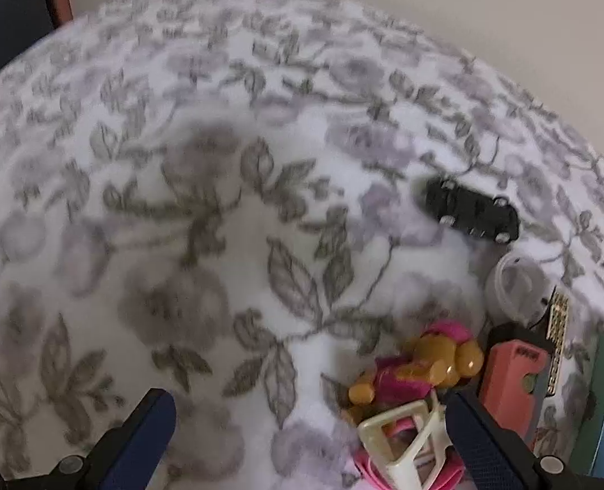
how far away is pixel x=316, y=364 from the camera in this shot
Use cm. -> Somewhere near 18.2 cm.
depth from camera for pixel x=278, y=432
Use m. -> 0.162 m, roughly.
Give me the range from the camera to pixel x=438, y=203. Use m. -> Looks like 0.220 m.
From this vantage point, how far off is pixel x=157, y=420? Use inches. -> Maybe 3.5 in.
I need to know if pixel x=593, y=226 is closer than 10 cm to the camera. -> no
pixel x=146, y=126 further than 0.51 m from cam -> no
